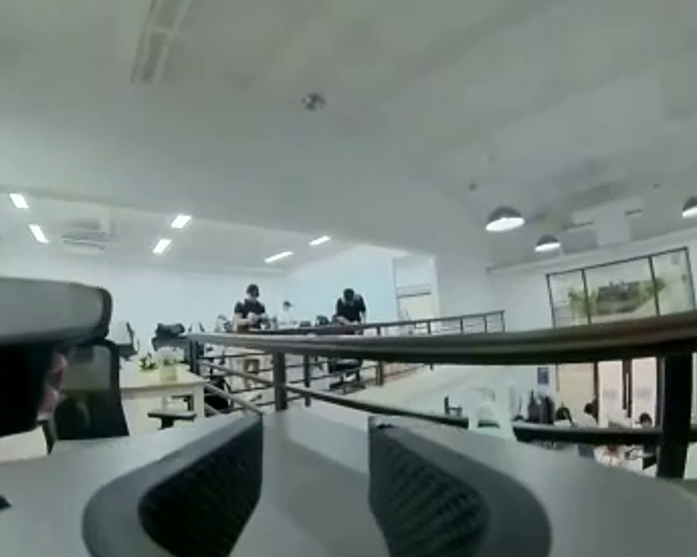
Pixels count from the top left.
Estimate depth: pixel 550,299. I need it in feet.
Approx. 21.5 feet.

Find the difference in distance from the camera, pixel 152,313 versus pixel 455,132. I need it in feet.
Approx. 6.6 feet.

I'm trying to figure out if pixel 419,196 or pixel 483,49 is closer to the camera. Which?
Pixel 483,49.

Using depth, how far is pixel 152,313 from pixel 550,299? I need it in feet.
Approx. 30.1 feet.

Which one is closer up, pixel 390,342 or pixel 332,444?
Pixel 332,444.

